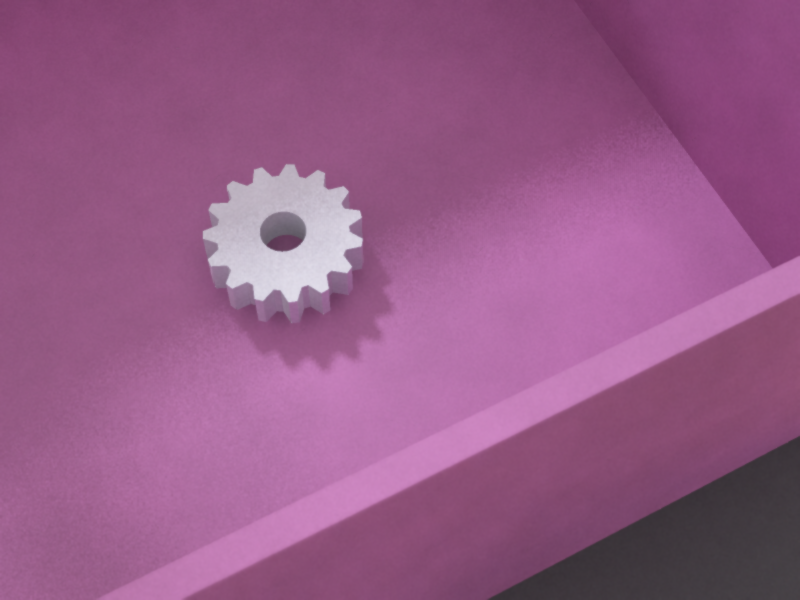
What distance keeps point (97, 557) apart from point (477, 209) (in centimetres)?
15.2

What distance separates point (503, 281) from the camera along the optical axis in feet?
1.35

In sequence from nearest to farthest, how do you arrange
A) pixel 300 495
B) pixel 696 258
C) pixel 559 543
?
pixel 559 543, pixel 300 495, pixel 696 258

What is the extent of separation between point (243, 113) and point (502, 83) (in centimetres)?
8.4

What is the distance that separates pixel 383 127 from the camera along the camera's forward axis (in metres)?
0.44

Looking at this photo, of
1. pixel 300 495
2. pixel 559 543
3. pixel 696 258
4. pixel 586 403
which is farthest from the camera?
pixel 696 258

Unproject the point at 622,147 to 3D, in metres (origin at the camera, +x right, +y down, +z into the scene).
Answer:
(0.070, -0.048, 0.433)

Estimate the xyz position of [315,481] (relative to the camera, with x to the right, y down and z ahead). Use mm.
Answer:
(-23, 50, 381)

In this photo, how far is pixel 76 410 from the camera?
39.0 centimetres

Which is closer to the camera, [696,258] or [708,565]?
[708,565]

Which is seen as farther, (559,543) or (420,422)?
(420,422)

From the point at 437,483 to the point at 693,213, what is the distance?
0.19 metres

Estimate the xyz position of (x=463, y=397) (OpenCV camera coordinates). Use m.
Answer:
(0.018, 0.028, 0.393)

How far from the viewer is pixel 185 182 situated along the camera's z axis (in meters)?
0.43

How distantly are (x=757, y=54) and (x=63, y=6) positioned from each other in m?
0.23

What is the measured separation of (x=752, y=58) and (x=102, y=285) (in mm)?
197

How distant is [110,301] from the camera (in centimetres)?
40.6

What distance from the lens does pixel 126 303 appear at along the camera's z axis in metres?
0.41

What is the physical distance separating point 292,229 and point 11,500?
0.369 feet

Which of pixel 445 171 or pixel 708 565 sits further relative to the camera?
pixel 445 171

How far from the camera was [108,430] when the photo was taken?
387mm

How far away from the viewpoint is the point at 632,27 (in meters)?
0.43

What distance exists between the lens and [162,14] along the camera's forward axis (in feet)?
1.50
